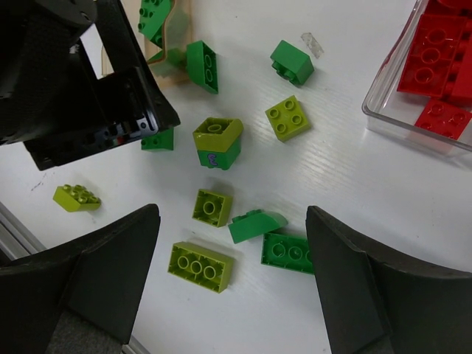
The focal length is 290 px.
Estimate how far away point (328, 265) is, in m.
0.110
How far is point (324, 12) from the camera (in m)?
0.280
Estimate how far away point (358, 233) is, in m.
0.101
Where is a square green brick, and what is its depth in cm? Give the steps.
Position in the image: (289, 122)
Edge pixels: (279, 103), (296, 135)
Size in pixels = sqrt((296 - 279)**2 + (135 - 103)**2) = 36 px
Physical size ~ 3.4 cm
Depth = focal length * physical size / size in pixels = 290 * 3.4 / 36 = 27.4 cm
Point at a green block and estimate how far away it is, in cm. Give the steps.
Position in the image: (200, 265)
Edge pixels: (171, 256), (230, 277)
Size in pixels = sqrt((230 - 171)**2 + (277 - 256)**2) = 63 px
Physical size ~ 6.7 cm
Depth = focal length * physical size / size in pixels = 290 * 6.7 / 63 = 30.8 cm
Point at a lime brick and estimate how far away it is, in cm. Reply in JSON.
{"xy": [76, 198], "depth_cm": 35.5}
